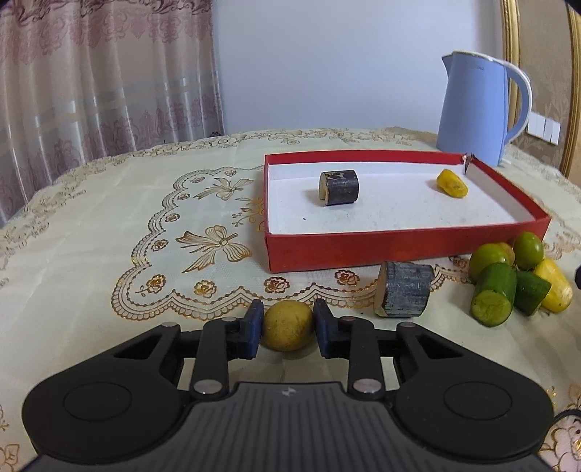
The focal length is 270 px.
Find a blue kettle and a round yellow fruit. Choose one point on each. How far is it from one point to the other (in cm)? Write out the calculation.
Blue kettle: at (479, 109), depth ≈ 38.4 cm
Round yellow fruit: at (288, 328), depth ≈ 12.9 cm
Difference in the image plane ≈ 47.7 cm
Depth difference = 38.4 - 12.9 = 25.5 cm
Distance = √(difference in the image plane² + depth difference²) = √(47.7² + 25.5²) = 54.1 cm
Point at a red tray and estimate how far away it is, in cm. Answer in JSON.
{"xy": [399, 251], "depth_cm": 19.9}
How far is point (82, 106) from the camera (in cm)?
59.4
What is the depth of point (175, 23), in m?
0.799
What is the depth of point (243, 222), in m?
0.269
